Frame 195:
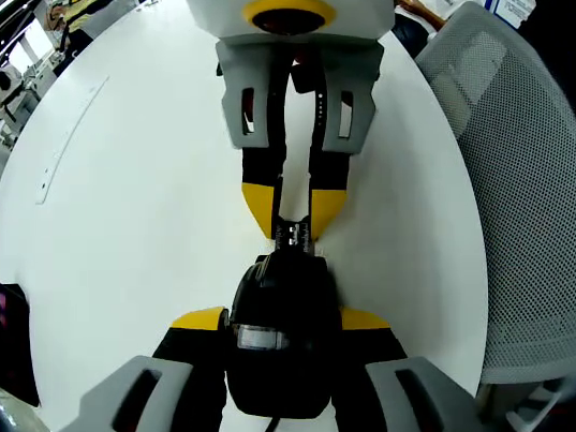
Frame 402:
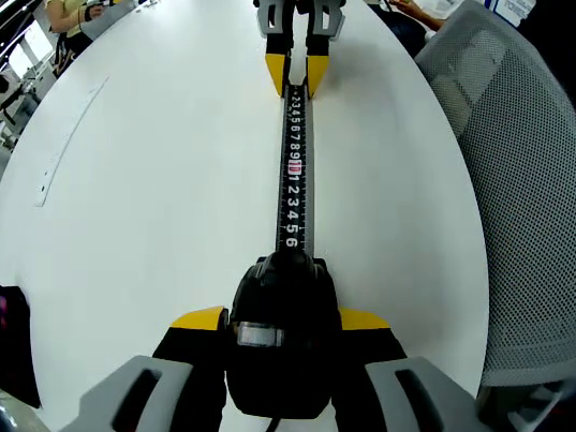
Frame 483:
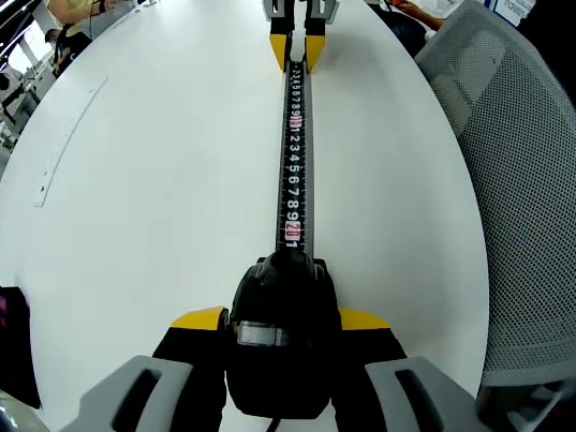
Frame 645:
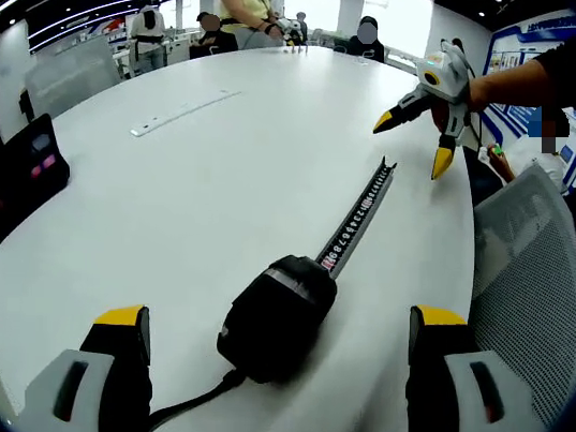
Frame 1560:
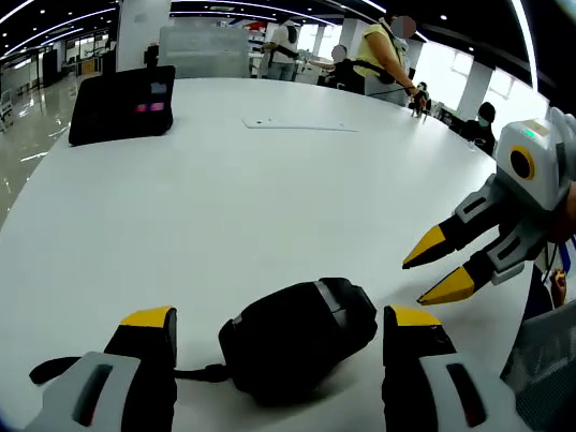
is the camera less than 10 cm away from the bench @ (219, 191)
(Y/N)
N
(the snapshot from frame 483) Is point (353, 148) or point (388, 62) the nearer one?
Point (353, 148) is in front.
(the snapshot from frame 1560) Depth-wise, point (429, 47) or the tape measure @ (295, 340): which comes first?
The tape measure @ (295, 340) is closer to the camera.
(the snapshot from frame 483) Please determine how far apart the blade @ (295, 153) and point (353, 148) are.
approx 5.5 cm
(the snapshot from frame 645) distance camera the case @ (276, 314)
10.4 cm.
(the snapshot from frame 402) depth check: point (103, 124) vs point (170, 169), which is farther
Point (103, 124) is more distant.
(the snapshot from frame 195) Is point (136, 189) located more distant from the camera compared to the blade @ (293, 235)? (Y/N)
Y
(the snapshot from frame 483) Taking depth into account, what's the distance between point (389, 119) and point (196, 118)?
About 21.4 cm apart.
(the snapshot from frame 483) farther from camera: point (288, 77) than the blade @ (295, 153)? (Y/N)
Y
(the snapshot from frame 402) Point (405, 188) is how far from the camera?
It's about 18.3 cm away.
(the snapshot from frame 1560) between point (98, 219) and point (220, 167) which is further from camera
Looks like point (220, 167).
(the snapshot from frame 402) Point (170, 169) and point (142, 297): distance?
It's about 12.7 cm.
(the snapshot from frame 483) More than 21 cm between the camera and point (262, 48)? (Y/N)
Y
